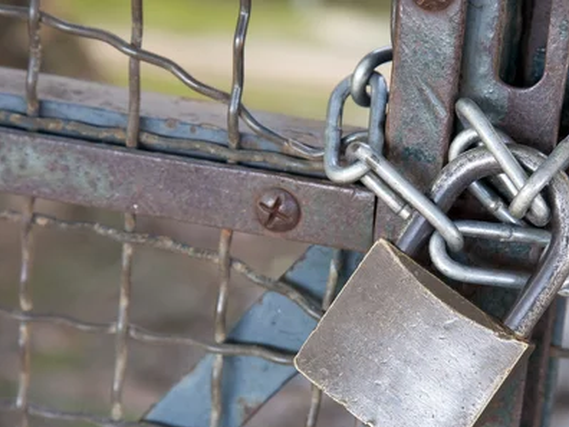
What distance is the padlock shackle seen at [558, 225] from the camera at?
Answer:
15.3 inches
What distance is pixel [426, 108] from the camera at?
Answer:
16.3 inches
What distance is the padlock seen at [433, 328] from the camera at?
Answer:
15.4 inches
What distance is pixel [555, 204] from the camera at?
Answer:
15.3 inches
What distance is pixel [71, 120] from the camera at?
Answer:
18.2 inches
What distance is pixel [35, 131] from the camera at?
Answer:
18.2 inches
